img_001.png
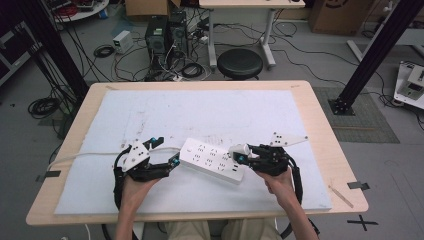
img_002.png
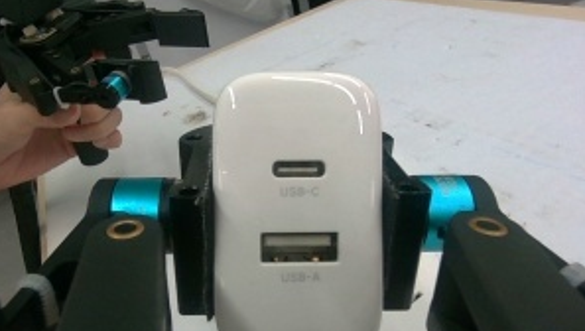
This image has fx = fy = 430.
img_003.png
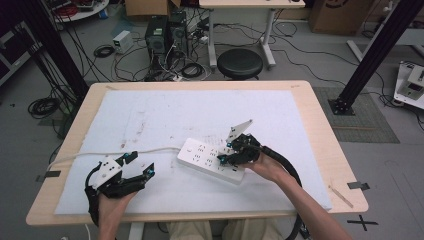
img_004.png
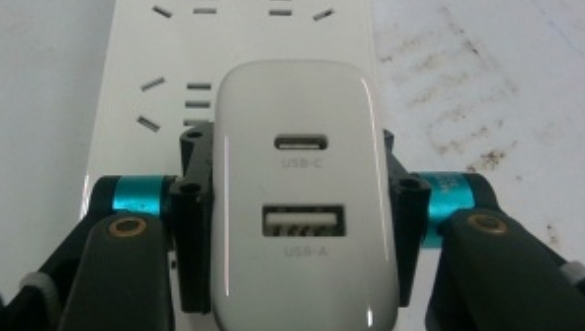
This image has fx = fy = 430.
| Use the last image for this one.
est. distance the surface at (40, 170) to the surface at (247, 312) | 11.1 centimetres |
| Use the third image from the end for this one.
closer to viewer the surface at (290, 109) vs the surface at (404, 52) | The surface at (290, 109) |
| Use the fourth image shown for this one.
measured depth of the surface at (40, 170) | 14.4 centimetres |
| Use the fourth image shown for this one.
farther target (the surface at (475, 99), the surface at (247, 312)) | The surface at (475, 99) |
